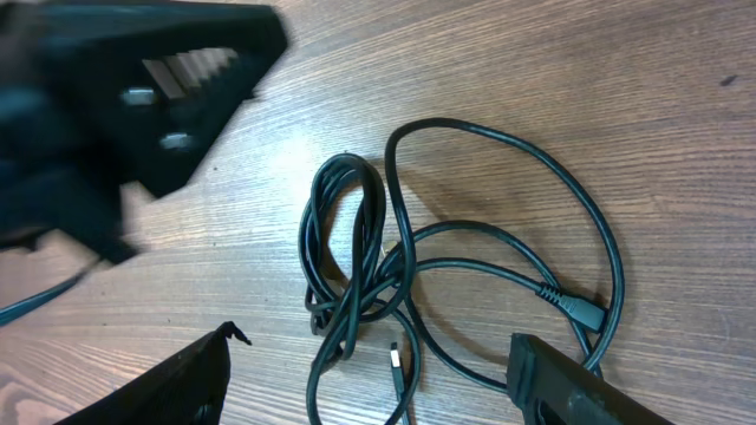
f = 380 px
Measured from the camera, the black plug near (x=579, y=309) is 20.8 cm away.
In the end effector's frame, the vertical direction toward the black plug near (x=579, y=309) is down.
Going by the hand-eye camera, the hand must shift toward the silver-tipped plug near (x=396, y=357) down.
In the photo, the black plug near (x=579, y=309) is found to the right of the gripper.
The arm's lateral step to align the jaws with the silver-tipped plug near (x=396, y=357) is 1.5 cm to the right.
